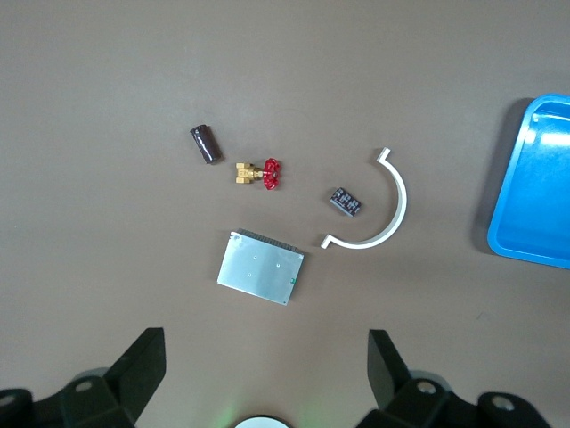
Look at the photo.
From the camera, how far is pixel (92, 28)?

0.573 metres

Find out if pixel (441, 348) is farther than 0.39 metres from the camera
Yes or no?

Yes

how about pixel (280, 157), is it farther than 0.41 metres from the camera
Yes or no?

Yes

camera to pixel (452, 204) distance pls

0.594 metres

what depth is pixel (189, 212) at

0.623 metres

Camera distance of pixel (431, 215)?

0.599 metres

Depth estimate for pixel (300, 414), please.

0.688 metres

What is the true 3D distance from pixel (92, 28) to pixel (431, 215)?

0.658 metres

